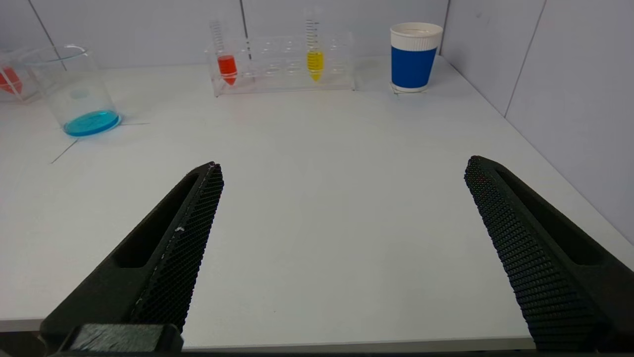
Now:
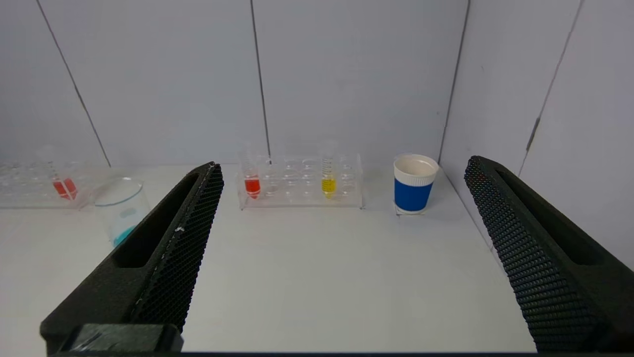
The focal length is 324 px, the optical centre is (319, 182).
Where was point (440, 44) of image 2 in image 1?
out of view
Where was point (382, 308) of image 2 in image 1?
[381, 167]
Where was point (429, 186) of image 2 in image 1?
[432, 52]
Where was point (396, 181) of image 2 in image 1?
[393, 50]
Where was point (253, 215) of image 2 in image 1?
[230, 100]
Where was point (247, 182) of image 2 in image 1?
[221, 61]
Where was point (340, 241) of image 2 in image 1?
[329, 115]
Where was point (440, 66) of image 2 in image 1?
out of view
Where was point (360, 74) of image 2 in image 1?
out of view
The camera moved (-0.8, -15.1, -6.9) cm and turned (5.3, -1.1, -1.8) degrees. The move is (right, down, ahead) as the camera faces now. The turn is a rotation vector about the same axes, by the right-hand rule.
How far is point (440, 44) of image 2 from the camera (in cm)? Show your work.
In image 1: out of view, so can't triangulate
Depth by eye ≈ 61.9 cm
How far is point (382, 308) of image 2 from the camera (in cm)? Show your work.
In image 1: (381, 167)
Lens distortion: small
Without the rotation = (381, 167) rotated by (-5.3, 1.1, 1.8) degrees = (387, 199)
Disparity in y = 199 - 308 = -109 px
Pixels from centre = 199 - 182 = 17 px
Depth = (focal length × move down - pixels from centre × move ahead) / disparity = (324 × (-15.1) - 17 × (-6.9)) / (-109) = (-4892.4 - (-117.3)) / (-109) = -4775.1 / (-109) = 43.8 cm
